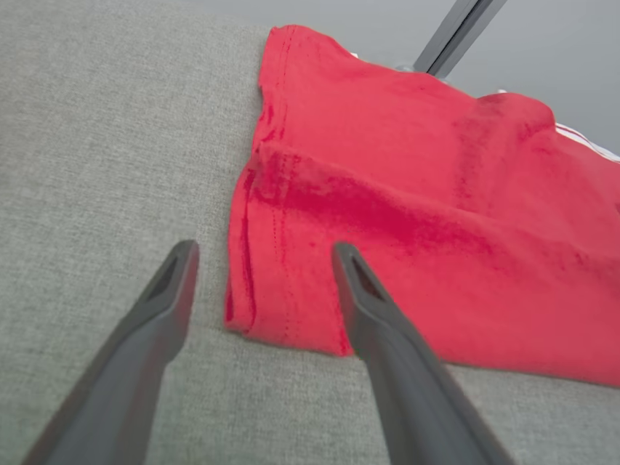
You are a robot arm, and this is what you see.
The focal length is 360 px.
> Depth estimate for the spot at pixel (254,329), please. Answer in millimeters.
130 millimeters
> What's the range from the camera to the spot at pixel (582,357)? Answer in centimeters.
17.8 centimeters
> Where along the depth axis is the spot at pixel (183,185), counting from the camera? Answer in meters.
0.159 meters
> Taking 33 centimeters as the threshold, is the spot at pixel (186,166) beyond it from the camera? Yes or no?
no
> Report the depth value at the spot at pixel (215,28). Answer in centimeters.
25.2 centimeters
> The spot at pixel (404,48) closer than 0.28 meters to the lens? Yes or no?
no
